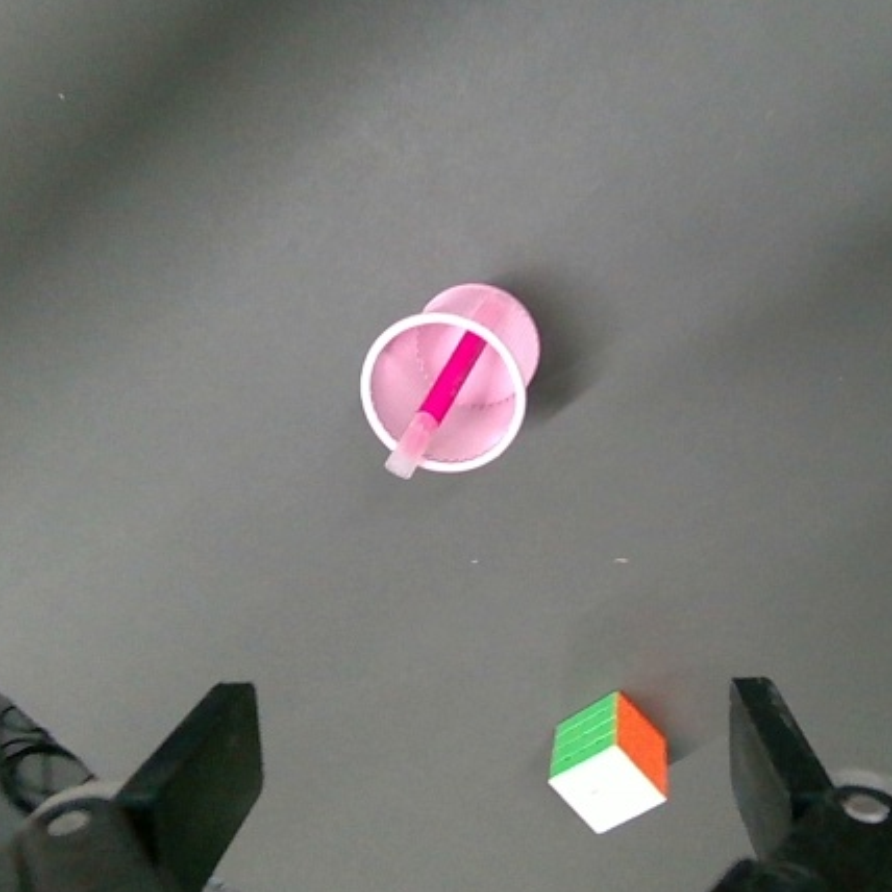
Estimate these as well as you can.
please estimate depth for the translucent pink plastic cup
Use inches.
18.0 inches.
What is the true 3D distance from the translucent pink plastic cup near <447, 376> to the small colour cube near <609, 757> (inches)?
11.6 inches.
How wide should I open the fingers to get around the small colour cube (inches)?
3.4 inches.
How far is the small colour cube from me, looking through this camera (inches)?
22.0 inches.
